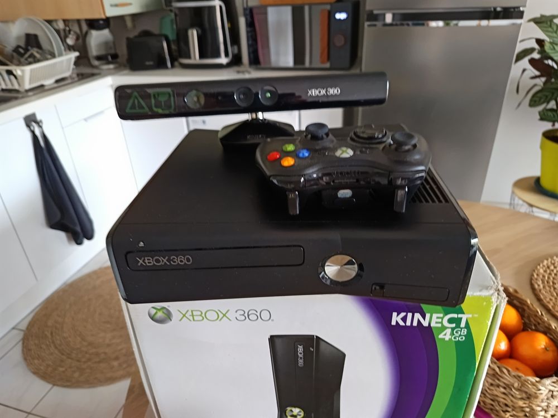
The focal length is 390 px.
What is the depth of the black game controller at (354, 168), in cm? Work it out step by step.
Opposite edges: (255, 162), (431, 158)
Actual size ≈ 15.3 cm
Size in pixels = √((431 - 255)² + (162 - 158)²) = 176 px
Distance = focal length × actual size / size in pixels = 390 × 15.3 / 176 = 33.9 cm
